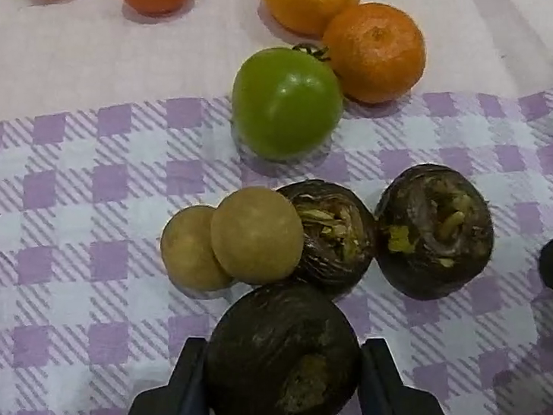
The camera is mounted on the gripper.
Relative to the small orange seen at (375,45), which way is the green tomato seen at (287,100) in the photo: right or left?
left
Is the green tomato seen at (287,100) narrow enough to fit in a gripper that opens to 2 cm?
no
